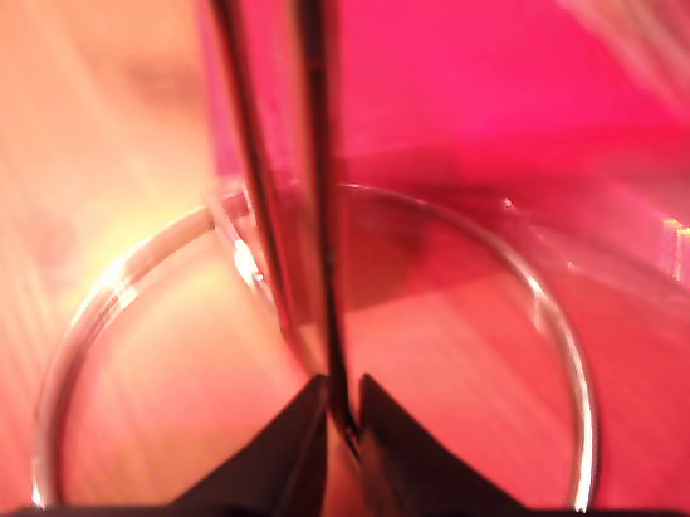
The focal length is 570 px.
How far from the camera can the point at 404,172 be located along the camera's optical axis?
18.0 cm

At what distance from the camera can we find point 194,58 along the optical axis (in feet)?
0.726

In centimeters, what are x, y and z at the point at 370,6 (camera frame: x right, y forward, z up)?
(1.0, 22.4, 9.7)

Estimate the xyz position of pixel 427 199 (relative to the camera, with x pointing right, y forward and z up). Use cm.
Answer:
(2.6, 17.6, 1.8)

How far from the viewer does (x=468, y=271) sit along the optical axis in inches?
6.40

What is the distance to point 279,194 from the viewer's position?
0.587ft

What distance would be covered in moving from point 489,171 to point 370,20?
84 mm

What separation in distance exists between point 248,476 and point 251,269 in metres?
0.086

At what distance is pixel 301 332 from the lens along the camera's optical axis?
153 millimetres

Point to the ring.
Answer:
(571, 350)

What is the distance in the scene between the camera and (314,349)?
15.0cm

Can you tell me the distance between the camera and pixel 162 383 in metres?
0.146

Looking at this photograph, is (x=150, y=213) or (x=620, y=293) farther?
(x=150, y=213)

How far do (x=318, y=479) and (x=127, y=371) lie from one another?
6.6 cm

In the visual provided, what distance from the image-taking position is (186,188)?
0.184 m

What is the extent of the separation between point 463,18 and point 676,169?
9.4cm

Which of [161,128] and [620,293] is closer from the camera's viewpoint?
[620,293]

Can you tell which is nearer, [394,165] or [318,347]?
[318,347]

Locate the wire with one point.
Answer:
[328,220]
